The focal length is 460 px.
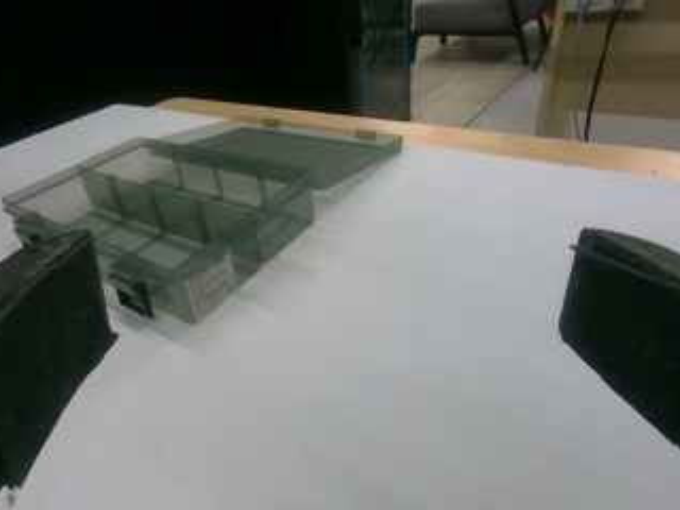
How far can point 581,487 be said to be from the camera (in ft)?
0.57

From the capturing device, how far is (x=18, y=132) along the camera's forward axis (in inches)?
25.46

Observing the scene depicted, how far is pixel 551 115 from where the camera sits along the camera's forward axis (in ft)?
4.88

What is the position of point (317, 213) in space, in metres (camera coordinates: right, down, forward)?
(-0.018, -0.031, 0.351)

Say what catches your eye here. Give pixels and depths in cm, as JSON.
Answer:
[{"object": "box", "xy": [158, 217], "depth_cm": 33.3}]

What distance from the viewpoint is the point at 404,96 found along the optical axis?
2.08m

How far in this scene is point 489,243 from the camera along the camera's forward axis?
0.989 feet

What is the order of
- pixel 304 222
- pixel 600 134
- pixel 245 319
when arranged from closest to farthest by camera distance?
pixel 245 319
pixel 304 222
pixel 600 134

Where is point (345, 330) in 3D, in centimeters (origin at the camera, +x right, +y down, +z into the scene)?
(0.2, 4.0, 24.8)

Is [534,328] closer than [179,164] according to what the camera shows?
Yes

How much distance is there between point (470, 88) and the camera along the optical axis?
2.73 m

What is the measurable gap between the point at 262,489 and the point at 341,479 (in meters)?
0.03

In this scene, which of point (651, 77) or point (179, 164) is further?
point (651, 77)

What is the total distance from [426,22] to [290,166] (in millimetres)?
3026

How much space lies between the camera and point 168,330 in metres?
0.26

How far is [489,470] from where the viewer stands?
0.592ft

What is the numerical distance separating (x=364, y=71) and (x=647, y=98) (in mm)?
853

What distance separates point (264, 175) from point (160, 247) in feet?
0.31
